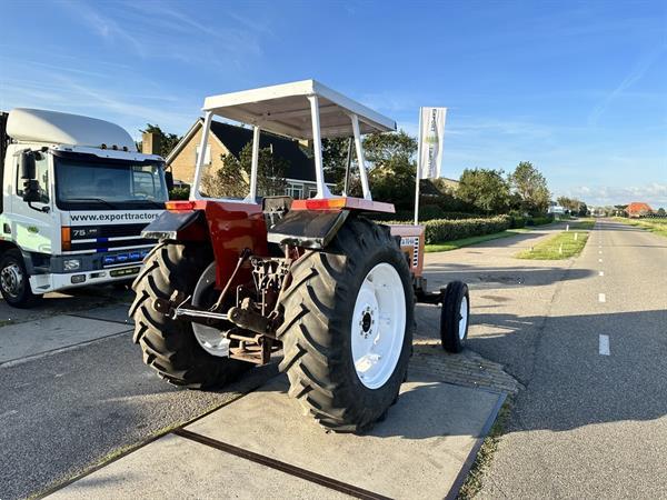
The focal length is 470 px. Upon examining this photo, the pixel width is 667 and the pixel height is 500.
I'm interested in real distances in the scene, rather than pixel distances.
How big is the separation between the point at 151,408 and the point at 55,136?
19.4 ft

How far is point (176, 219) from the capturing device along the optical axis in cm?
381

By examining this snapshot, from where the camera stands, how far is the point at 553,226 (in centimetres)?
5716

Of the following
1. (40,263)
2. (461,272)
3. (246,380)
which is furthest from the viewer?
(461,272)

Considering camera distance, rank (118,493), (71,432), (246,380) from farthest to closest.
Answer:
(246,380)
(71,432)
(118,493)

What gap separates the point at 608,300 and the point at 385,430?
7.76m

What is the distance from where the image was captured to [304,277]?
311cm

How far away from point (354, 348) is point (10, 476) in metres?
2.37

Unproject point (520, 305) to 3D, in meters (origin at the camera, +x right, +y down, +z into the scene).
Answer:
(3.50, 1.03, 8.77)

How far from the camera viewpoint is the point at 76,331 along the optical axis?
20.8 ft

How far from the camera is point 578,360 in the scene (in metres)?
5.52

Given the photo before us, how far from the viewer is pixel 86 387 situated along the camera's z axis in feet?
14.5

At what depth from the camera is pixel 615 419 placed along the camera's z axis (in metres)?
3.96

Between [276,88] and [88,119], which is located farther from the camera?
[88,119]

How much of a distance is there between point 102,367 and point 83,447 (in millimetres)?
1801

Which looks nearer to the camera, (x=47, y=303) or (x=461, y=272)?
(x=47, y=303)

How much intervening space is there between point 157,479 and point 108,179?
6391 mm

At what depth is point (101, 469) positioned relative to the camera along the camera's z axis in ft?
9.90

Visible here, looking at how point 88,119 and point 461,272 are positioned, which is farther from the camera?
point 461,272

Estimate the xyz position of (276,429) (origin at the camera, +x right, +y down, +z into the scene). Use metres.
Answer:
(-0.44, 1.37, 3.58)

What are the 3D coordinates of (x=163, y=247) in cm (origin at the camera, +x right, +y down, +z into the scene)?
(-145, -2, 401)

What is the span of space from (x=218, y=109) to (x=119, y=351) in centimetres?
321

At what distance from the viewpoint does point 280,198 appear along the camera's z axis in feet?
13.8
